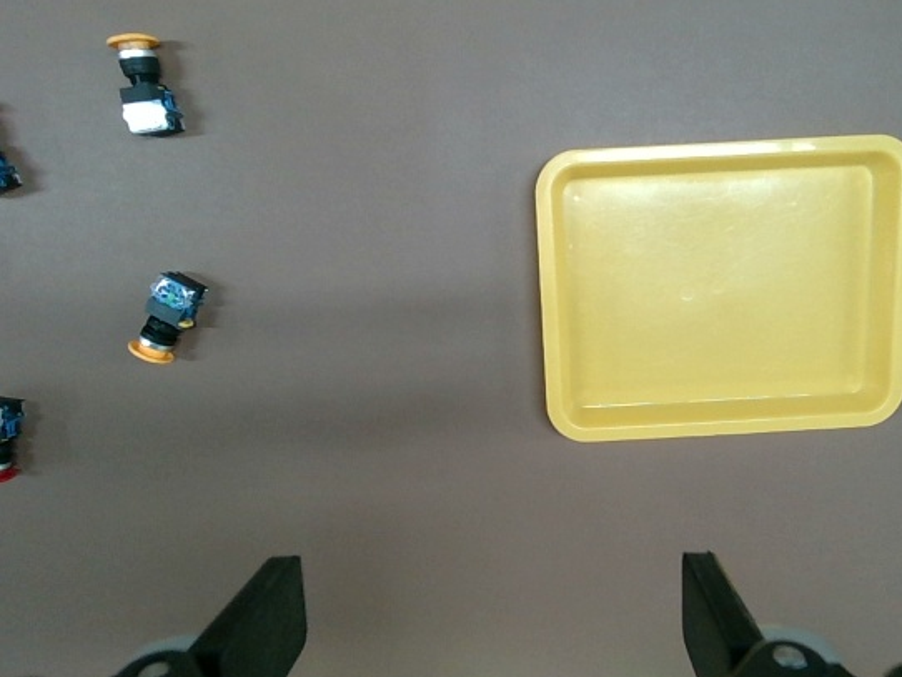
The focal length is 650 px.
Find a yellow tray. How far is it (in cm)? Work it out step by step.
Pixel: (728, 290)
Edge pixels: (724, 143), (738, 432)
Apparent size = √((738 − 724)² + (432 − 143)²) = 289 px
Physical size ≈ 26.2 cm
Distance from the camera = focal length × physical size ÷ apparent size = 650 × 26.2 ÷ 289 = 58.9 cm
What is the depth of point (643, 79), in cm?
56.4
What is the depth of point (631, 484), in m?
0.638
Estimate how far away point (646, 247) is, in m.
0.593
